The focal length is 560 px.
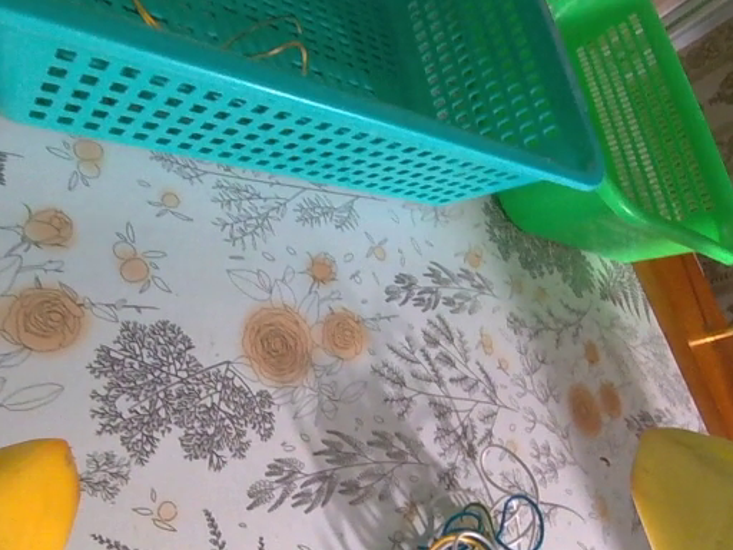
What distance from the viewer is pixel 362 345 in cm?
31.2

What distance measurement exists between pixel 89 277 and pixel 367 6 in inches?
12.38

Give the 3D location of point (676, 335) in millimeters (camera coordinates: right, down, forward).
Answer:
(302, 59, 555)

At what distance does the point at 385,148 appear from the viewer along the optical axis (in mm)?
273

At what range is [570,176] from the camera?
1.007 feet

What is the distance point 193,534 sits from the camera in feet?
0.730

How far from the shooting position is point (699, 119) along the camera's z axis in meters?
0.550

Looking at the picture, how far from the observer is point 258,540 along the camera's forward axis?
0.238 metres

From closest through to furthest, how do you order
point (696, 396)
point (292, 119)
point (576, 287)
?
point (292, 119)
point (576, 287)
point (696, 396)

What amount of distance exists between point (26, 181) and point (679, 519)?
251mm

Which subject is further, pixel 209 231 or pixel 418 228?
pixel 418 228

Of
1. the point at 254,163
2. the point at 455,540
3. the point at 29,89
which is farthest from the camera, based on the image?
the point at 254,163

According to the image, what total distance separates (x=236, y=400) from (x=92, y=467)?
0.066 metres

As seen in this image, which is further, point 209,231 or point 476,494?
point 476,494

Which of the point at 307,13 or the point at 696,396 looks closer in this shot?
the point at 307,13

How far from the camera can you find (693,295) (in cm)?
59.0

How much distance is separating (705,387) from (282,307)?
0.452m

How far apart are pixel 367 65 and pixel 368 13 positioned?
0.058m

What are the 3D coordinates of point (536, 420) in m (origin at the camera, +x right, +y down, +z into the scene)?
(0.114, 0.098, 0.384)

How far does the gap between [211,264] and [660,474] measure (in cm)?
22.2

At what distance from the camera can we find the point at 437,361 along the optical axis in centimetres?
34.5

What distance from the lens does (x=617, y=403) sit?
0.455m

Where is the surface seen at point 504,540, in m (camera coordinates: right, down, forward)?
(0.079, 0.152, 0.326)
